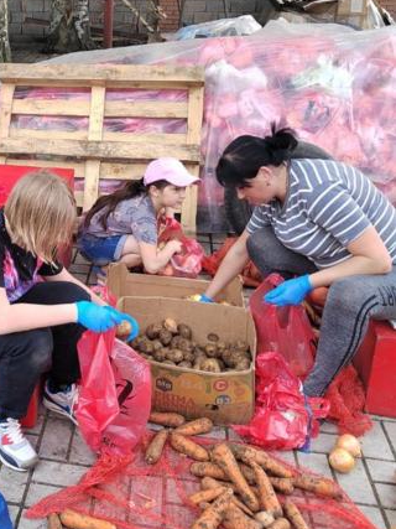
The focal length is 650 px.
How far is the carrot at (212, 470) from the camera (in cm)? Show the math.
Edges: (190, 470), (227, 476)
True size ≈ 15.2 cm
Size in the image = √((227 - 190)² + (476 - 470)²) = 37 px
Depth = focal length · true size / size in the image = 650 · 15.2 / 37 = 267.0 cm
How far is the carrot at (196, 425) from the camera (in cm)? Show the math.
Edges: (175, 431), (212, 424)
True size ≈ 16.9 cm
Size in the image = √((212 - 175)² + (431 - 424)²) = 38 px
Depth = focal length · true size / size in the image = 650 · 16.9 / 38 = 289.1 cm
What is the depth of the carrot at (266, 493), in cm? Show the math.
Edges: (252, 461), (276, 517)
True size ≈ 23.4 cm
Size in the image = √((276 - 252)² + (517 - 461)²) = 61 px
Depth = focal length · true size / size in the image = 650 · 23.4 / 61 = 249.3 cm
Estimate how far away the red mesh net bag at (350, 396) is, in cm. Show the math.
Edges: (345, 367), (361, 435)
True size ≈ 33.2 cm
Size in the image = √((361 - 345)² + (435 - 367)²) = 70 px
Depth = focal length · true size / size in the image = 650 · 33.2 / 70 = 308.3 cm
